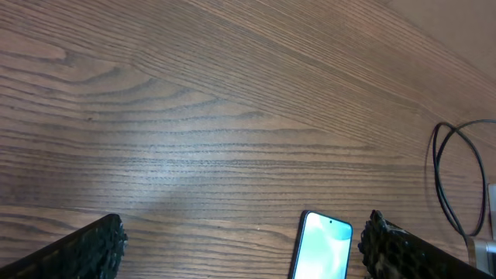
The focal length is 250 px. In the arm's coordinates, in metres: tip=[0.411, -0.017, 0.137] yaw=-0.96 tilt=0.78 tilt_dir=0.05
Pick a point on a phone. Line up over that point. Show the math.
Phone: pixel (322, 245)
Going straight down, the gripper lands at: (170, 204)
Gap right in the image ≈ 0.168 m
Gap up in the image ≈ -0.048 m
Image right, in the arm's axes = (cos(yaw), sin(yaw)) = (cos(-0.96), sin(-0.96)) = (0.574, -0.819)
Image up, in the arm's axes = (-sin(yaw), cos(yaw)) = (0.819, 0.574)
Move = gap right · image right + gap up · image up = 0.168 · (0.574, -0.819) + (-0.048) · (0.819, 0.574) = (0.057, -0.165) m
Target = tip + move = (0.411, -0.017) + (0.057, -0.165) = (0.468, -0.182) m
Distance to move = √(0.057² + (-0.165)²) = 0.175 m
Lined up to begin with (within 0.02 m)? 0.175 ≥ 0.02, so no
